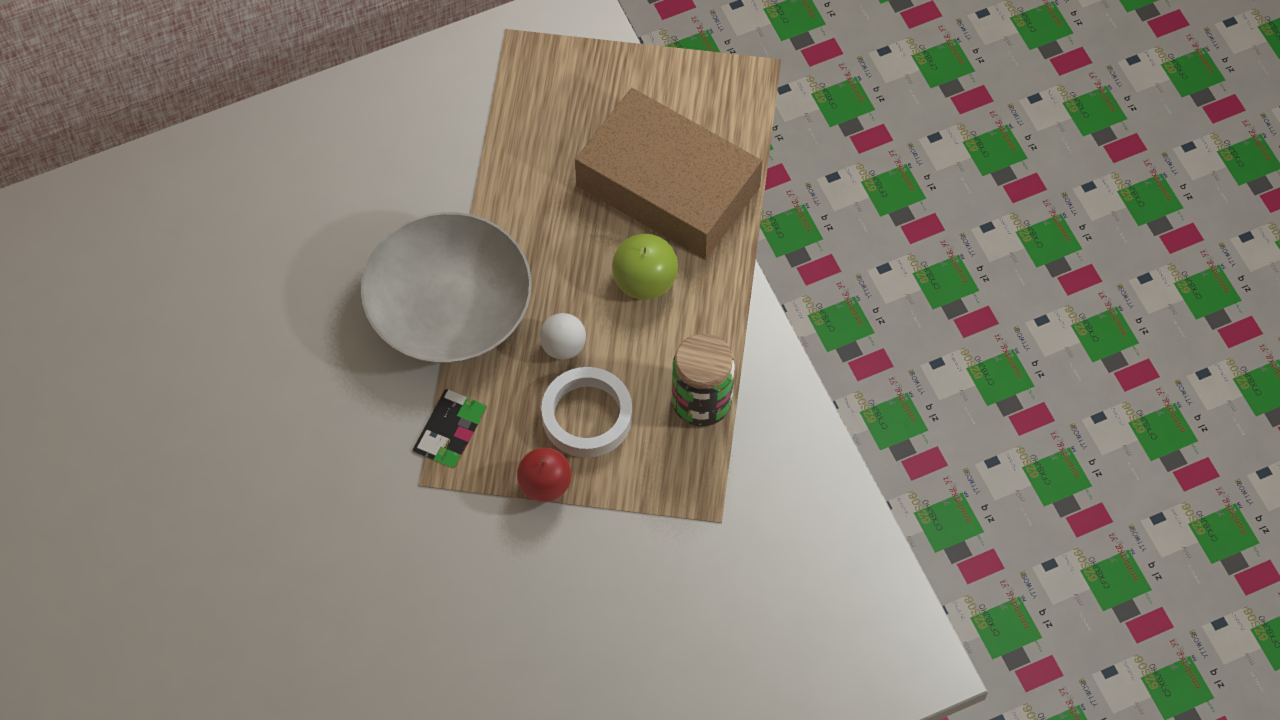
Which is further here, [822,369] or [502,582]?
[822,369]

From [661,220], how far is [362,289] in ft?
1.172

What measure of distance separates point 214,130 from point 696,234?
0.608m

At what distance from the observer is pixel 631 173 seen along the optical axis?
113.34 inches

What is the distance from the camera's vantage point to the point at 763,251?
3.699 meters

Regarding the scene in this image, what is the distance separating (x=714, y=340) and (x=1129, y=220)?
47.51 inches

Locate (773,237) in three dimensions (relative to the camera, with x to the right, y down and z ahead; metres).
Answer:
(0.201, -0.184, 3.710)

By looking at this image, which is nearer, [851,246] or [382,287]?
[382,287]

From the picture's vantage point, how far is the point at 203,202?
2936 mm

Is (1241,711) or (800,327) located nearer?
(1241,711)

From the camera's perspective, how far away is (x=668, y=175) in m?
2.877

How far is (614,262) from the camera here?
2839mm

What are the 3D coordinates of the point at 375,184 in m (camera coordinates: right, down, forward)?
(-0.316, -0.210, 2.947)

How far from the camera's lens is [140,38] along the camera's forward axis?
2950mm

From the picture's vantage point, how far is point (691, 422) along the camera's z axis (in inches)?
109.84

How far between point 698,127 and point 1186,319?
106.6cm

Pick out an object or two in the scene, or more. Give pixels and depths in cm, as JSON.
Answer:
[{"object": "jar", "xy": [702, 380], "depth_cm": 270.4}]

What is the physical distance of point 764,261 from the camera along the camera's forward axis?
3691 mm
